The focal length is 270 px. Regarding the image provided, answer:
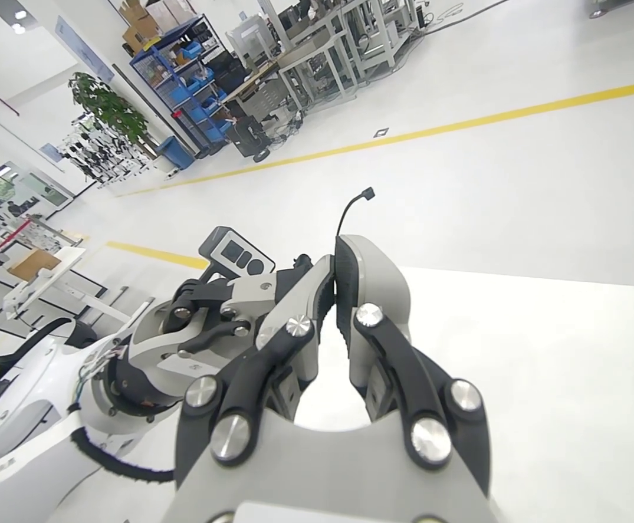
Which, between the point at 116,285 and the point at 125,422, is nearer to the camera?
the point at 125,422

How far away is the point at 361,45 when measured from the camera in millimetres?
3122

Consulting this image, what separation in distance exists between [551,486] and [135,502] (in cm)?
159.9

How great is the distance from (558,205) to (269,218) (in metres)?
1.953

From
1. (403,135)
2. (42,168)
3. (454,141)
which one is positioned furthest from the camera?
(42,168)

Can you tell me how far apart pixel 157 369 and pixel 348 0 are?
4.030 metres

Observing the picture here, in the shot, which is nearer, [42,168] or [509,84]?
[509,84]

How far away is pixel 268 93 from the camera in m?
3.661

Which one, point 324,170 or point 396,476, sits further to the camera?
point 324,170

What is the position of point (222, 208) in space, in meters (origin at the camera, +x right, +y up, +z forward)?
(-1.062, 0.614, 3.044)

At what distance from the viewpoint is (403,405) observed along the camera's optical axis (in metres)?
0.064

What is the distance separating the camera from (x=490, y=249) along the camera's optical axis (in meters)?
1.131

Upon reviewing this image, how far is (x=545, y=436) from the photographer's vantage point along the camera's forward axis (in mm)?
268

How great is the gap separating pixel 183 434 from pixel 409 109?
9.332 ft

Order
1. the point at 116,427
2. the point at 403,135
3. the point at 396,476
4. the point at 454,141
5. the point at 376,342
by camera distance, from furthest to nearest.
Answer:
the point at 403,135, the point at 454,141, the point at 116,427, the point at 376,342, the point at 396,476

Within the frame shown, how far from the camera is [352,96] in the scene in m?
3.253

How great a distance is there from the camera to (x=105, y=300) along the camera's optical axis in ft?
9.704

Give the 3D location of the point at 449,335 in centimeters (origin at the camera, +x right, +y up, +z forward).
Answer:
(19.6, -10.8, 37.7)

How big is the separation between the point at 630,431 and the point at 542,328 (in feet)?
0.380

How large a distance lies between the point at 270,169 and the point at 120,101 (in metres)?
3.335

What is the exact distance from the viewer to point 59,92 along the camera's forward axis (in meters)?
5.225

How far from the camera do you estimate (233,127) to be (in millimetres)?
3559

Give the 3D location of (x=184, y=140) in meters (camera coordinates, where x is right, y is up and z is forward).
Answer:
(-2.390, 2.211, 4.850)
